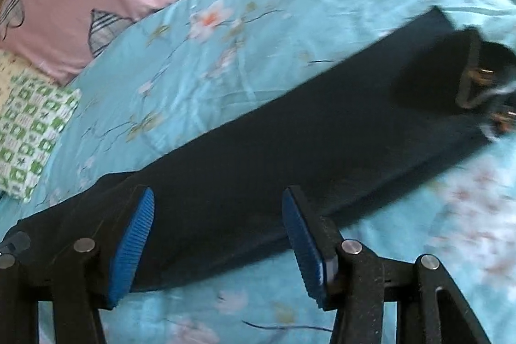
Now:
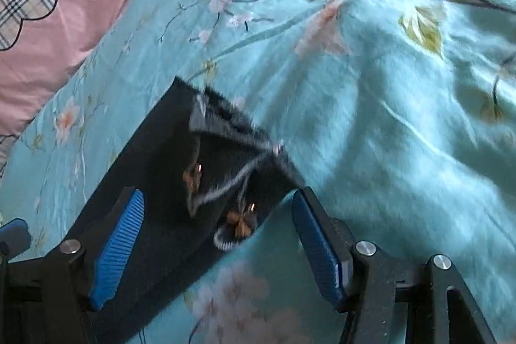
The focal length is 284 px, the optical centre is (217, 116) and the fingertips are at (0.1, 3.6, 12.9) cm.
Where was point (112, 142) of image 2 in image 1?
[302, 44]
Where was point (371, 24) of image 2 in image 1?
out of view
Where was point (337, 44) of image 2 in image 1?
out of view
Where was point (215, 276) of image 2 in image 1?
[470, 166]
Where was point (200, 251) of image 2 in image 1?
[467, 137]
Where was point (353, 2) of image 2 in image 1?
out of view
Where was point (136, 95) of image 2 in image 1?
[337, 13]
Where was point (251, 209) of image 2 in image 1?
[511, 115]
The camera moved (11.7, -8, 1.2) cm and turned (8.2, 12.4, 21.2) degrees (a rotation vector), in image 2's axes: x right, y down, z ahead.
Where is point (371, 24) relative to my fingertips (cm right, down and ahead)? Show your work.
In image 1: out of view, so can't triangulate
Depth ≈ 11.4 cm
Right of the camera ≈ 7.2 cm
Down from the camera ≈ -4.3 cm
Offset = (right, down, depth) − fingertips = (7.2, -4.3, 11.4) − (0.1, 3.6, 12.9) = (7.1, -7.9, -1.5) cm
Between the fingers? no
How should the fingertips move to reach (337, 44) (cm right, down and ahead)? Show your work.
In image 1: out of view, so can't triangulate
Depth ≈ 12.5 cm
Right of the camera ≈ 5.8 cm
Down from the camera ≈ -3.5 cm
Offset = (right, down, depth) − fingertips = (5.8, -3.5, 12.5) − (0.1, 3.6, 12.9) = (5.7, -7.1, -0.4) cm
Between the fingers? no
